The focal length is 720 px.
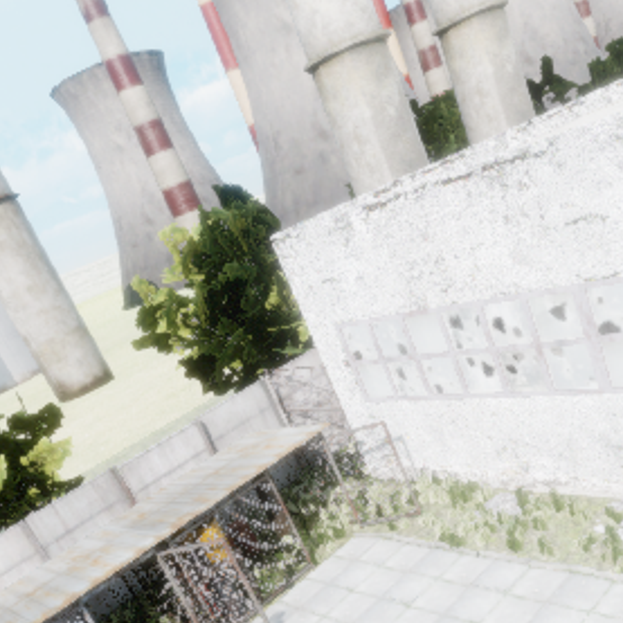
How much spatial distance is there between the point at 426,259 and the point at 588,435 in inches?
218

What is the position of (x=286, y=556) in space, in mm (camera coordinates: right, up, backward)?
(-714, -6962, -19634)

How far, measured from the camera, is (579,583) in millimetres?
13165

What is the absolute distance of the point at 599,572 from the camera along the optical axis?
13.0 metres

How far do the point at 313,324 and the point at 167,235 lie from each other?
8608mm

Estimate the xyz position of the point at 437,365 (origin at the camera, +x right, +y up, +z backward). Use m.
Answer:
(4.37, -1.94, -24.64)

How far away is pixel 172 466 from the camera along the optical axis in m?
22.3

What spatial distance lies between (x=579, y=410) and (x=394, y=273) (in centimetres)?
567

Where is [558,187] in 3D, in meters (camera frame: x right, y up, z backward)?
(4.76, 2.27, -14.09)

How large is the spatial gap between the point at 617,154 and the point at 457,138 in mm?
23350

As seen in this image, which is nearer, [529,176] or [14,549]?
[529,176]

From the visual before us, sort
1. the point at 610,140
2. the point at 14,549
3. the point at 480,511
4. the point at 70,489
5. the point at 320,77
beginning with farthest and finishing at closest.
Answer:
the point at 320,77 > the point at 70,489 > the point at 14,549 > the point at 480,511 > the point at 610,140

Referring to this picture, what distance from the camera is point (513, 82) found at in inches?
1171

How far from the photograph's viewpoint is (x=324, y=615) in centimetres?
1589

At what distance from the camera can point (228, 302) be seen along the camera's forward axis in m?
27.1

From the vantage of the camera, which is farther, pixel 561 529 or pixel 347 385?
pixel 347 385

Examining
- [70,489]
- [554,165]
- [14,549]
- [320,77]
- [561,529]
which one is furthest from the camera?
[320,77]

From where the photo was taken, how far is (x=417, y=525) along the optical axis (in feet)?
60.0

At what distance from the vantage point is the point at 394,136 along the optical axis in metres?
25.6

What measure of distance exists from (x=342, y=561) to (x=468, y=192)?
959 centimetres

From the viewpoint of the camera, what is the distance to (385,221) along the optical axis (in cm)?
1784

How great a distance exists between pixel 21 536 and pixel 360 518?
30.4 feet

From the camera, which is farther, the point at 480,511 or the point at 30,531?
the point at 30,531
